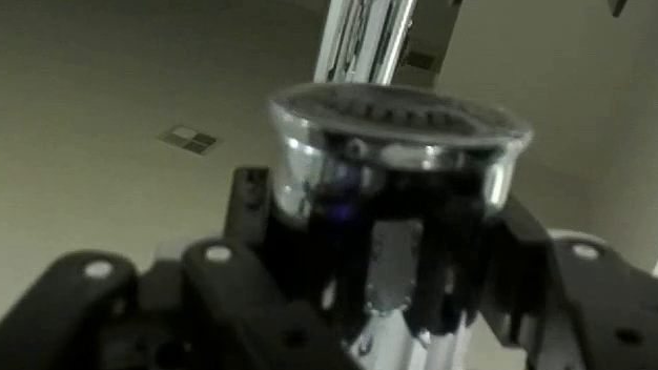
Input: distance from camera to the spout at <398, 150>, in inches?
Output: Roughly 5.1 in
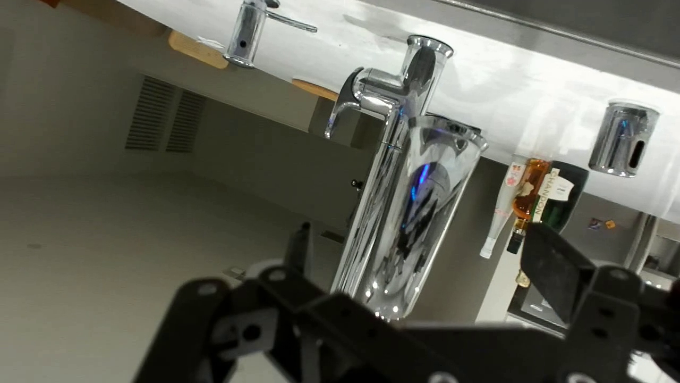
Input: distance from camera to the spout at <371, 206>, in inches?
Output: Roughly 16.3 in
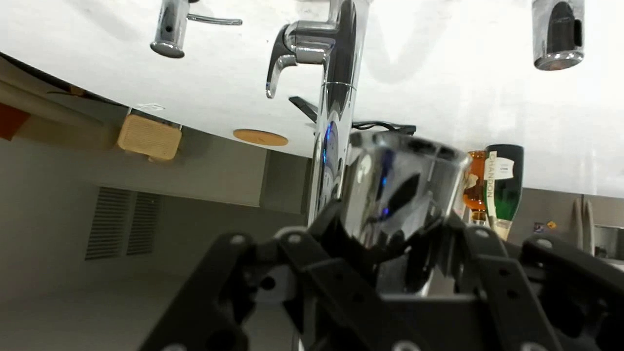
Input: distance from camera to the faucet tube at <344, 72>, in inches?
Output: Roughly 14.2 in
